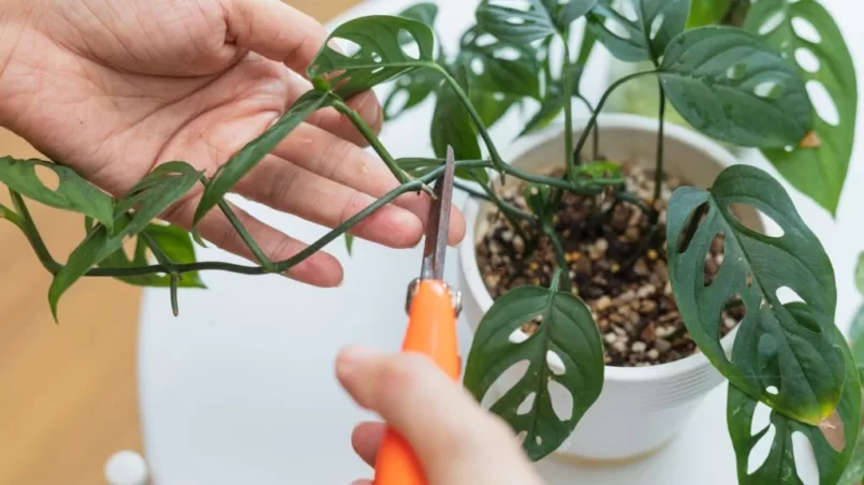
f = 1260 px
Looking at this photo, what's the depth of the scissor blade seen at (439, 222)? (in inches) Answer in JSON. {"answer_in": 20.3}
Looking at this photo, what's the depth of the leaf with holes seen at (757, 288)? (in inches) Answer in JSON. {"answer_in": 20.2}
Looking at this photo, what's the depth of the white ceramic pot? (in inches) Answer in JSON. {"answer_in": 21.5}
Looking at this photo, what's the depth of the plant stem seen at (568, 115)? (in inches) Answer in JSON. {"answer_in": 22.6}
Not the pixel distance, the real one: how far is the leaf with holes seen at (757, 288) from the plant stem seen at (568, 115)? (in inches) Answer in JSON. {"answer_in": 4.7}
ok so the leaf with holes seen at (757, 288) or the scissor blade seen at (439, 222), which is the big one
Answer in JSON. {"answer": "leaf with holes"}
